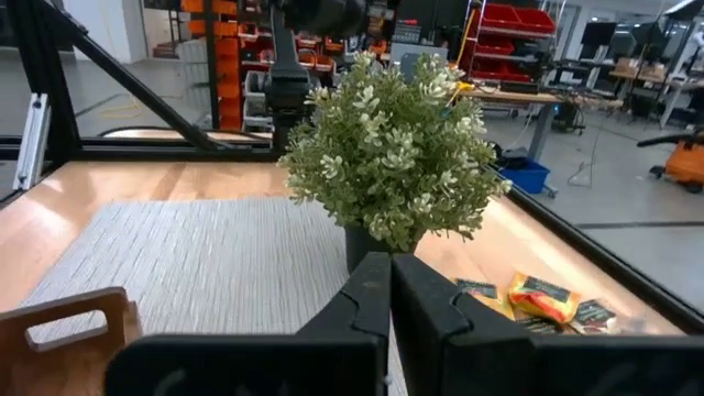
Depth of the spot at pixel <404, 199> from the viewer, in centimeters? Just the number.
27

quick q: the spot at pixel <521, 101> under 100 cm from the cam?
no

50 cm: is the spot at pixel <9, 329> farther than that from the camera?
no

Using depth, how far is the spot at pixel <568, 90> from the spot at pixel <589, 77>, in centimeters? Just the number.
205

How far from the camera would you say the spot at pixel <589, 77> is, in centimeters? Just the number.
423

Please identify which of the spot at pixel <542, 232> and the spot at pixel <568, 90> is nearest the camera.
spot at pixel <542, 232>

So how far away from us is the spot at pixel <219, 101> in this picture, in centimeters? Just the number.
225

Say how far the spot at pixel <542, 232> is from the spot at pixel <219, 101>. Give it in centimeters. Just the number.
218

